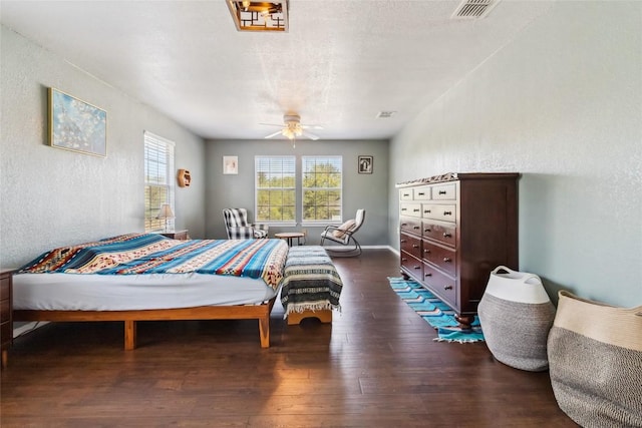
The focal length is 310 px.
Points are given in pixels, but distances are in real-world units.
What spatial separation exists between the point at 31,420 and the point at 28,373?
576 millimetres

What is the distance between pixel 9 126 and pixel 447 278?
147 inches

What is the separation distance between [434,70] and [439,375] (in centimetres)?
285

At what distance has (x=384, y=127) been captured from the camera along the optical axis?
5777mm

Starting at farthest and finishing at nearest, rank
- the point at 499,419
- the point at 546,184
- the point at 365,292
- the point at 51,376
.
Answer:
the point at 365,292, the point at 546,184, the point at 51,376, the point at 499,419

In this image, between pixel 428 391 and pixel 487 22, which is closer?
pixel 428 391

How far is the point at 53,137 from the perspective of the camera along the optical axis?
8.99ft

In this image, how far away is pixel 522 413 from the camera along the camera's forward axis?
1545 millimetres

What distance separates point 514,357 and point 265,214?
568cm

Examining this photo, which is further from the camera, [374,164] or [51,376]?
[374,164]

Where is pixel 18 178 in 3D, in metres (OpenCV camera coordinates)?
(-2.41, -0.28, 2.45)

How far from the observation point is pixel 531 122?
2.39m

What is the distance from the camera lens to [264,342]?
2.26 m

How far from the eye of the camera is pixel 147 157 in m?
4.50

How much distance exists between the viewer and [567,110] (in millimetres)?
2055

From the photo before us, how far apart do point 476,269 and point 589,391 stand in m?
1.12

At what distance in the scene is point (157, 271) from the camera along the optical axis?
89.7 inches

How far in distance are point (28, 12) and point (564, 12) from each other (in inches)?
146

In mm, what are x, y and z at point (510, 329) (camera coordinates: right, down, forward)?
(1189, 725, 1938)

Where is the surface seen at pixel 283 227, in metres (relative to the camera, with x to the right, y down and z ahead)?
(-0.85, 0.29, 6.96)

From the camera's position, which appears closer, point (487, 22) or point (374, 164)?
point (487, 22)

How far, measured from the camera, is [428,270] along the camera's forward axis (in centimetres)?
315

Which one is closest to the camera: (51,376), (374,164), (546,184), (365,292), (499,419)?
(499,419)
